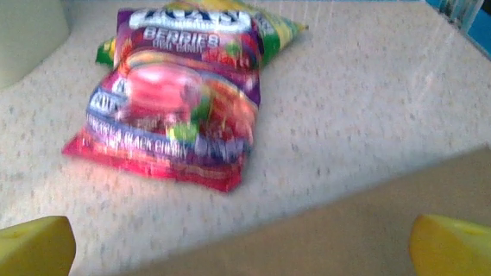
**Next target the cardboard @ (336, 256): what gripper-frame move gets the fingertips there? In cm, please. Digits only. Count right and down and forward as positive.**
3.6, 3.3, 2.0

